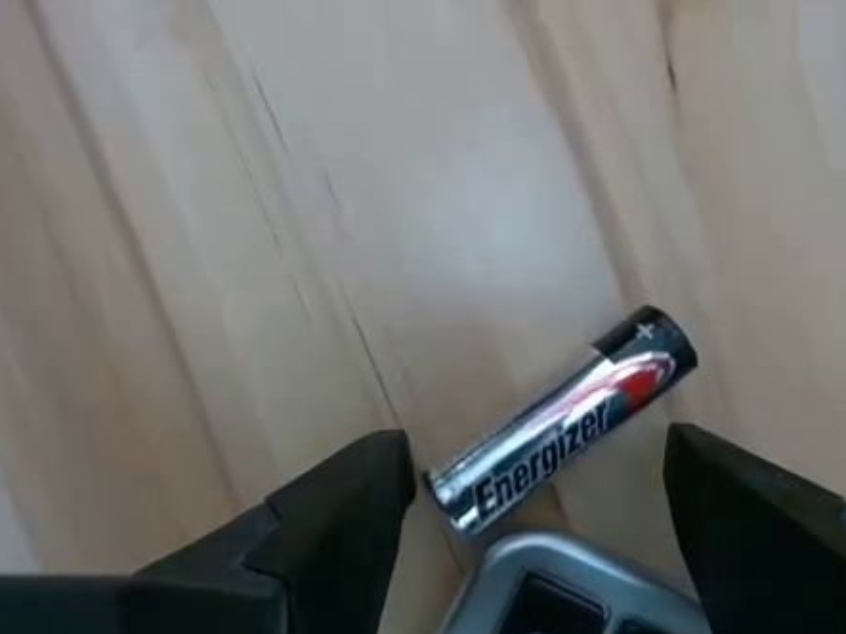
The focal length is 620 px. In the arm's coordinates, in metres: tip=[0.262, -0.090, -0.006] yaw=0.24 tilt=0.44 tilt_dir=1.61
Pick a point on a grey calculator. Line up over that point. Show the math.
Grey calculator: at (552, 621)
Going straight down, the gripper lands at: (536, 451)
Gap right in the image ≈ 0.001 m
Gap up in the image ≈ -0.026 m
Image right, in the arm's axes = (cos(yaw), sin(yaw)) = (cos(0.24), sin(0.24)) = (0.971, 0.238)
Image up, in the arm's axes = (-sin(yaw), cos(yaw)) = (-0.238, 0.971)
Move = gap right · image right + gap up · image up = 0.001 · (0.971, 0.238) + (-0.026) · (-0.238, 0.971) = (0.007, -0.025) m
Goal = tip + move = (0.262, -0.090) + (0.007, -0.025) = (0.269, -0.115) m
Length of the move = √(0.007² + (-0.025)²) = 0.026 m
Lined up before moving (within 0.02 m)? 0.026 ≥ 0.02, so no
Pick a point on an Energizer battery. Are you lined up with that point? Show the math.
Energizer battery: at (566, 438)
Going straight down, the gripper lands at: (536, 451)
Gap right in the image ≈ 0.004 m
Gap up in the image ≈ 0.002 m
Image right, in the arm's axes = (cos(yaw), sin(yaw)) = (cos(0.24), sin(0.24)) = (0.971, 0.238)
Image up, in the arm's axes = (-sin(yaw), cos(yaw)) = (-0.238, 0.971)
Move = gap right · image right + gap up · image up = 0.004 · (0.971, 0.238) + 0.002 · (-0.238, 0.971) = (0.003, 0.003) m
Goal = tip + move = (0.262, -0.090) + (0.003, 0.003) = (0.265, -0.087) m
Length of the move = √(0.003² + 0.003²) = 0.004 m
Lined up (within 0.02 m)? 0.004 < 0.02, so yes
